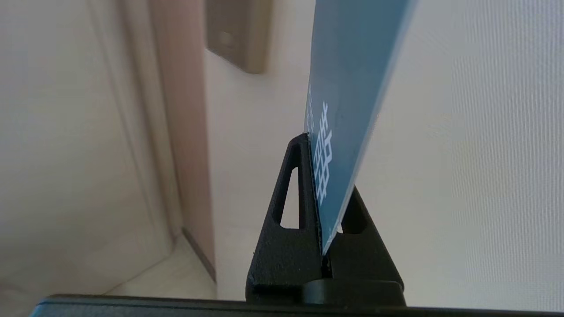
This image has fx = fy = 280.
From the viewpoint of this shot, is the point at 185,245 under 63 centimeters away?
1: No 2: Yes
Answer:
1: No
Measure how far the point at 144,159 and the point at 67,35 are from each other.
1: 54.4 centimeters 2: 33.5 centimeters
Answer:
2: 33.5 centimeters
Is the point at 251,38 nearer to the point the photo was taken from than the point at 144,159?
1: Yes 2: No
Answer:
1: Yes
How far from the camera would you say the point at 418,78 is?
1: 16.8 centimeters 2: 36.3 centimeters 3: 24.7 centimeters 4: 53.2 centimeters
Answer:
1: 16.8 centimeters
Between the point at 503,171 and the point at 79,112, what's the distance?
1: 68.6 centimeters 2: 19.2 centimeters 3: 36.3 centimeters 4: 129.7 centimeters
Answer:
1: 68.6 centimeters
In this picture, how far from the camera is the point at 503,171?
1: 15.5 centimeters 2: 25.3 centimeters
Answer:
1: 15.5 centimeters
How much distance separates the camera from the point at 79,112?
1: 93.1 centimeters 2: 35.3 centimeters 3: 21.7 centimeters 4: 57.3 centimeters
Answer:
4: 57.3 centimeters
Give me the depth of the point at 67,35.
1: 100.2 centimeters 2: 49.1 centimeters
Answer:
2: 49.1 centimeters
